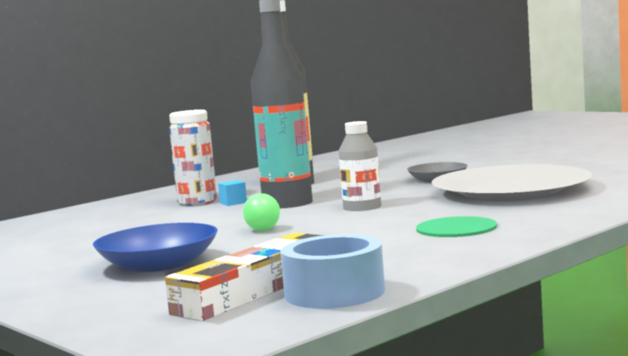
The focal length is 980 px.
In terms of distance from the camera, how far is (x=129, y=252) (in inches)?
42.72

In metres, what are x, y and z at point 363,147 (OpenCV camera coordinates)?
(0.069, -0.041, 1.358)

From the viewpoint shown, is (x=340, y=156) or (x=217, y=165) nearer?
(x=340, y=156)

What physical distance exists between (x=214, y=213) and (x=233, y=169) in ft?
1.27

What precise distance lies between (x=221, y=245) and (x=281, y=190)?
0.724ft

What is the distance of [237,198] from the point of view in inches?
58.92

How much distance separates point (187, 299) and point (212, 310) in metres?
0.03

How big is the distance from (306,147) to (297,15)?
52.9cm

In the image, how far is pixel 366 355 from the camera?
6.858ft

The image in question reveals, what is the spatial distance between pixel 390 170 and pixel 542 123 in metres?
0.59

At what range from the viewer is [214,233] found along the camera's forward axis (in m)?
1.14

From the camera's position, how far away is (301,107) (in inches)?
56.32

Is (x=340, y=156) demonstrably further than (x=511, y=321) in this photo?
No

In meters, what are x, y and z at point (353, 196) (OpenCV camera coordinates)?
(0.055, 0.025, 1.368)

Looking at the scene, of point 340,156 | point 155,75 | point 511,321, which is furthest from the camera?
point 511,321

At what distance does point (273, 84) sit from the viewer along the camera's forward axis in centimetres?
140.6

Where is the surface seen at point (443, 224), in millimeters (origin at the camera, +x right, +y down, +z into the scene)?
(162, 58, 1224)

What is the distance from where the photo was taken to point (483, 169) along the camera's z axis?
1516 mm

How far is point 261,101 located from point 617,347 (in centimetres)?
146.0

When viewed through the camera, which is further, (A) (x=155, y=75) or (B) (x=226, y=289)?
(A) (x=155, y=75)

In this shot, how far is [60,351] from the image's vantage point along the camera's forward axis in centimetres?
88.2

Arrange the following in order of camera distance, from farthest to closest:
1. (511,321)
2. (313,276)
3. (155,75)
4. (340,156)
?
(511,321), (155,75), (340,156), (313,276)

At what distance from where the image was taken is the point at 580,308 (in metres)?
2.82
